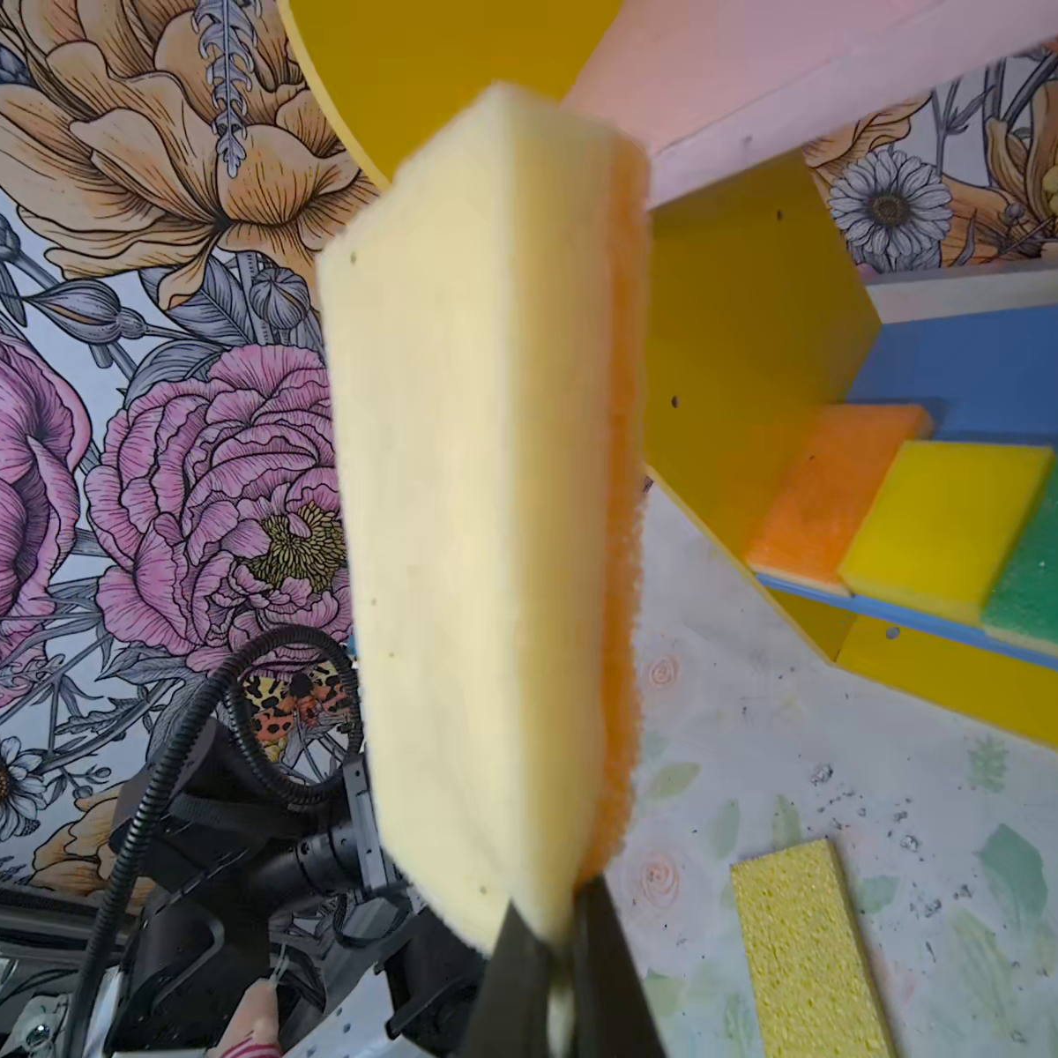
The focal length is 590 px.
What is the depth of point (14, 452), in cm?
49.4
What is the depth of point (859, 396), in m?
0.408
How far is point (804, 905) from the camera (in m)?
0.402
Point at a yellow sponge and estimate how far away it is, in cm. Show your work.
Position in the image: (814, 989)
Edge pixels: (752, 976), (860, 947)
Apparent size = sqrt((860 - 752)^2 + (976 - 947)^2) = 112 px
Real size: about 7.5 cm
Depth = focal length * real size / apparent size = 590 * 7.5 / 112 = 39.5 cm
